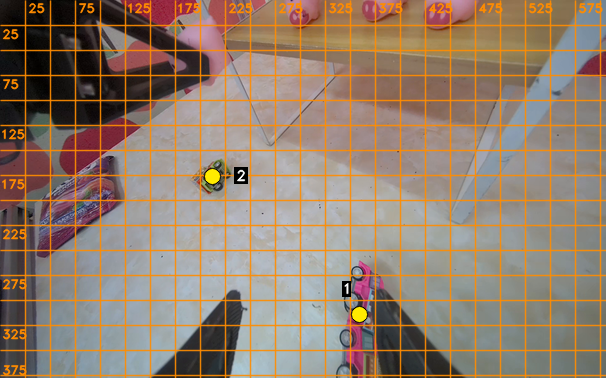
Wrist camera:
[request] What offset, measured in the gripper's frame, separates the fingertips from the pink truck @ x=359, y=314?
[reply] right 4.5 cm, then down 8.4 cm, then forward 5.0 cm
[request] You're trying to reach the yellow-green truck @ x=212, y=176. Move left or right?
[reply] left
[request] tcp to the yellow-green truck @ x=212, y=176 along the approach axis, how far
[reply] 23.2 cm
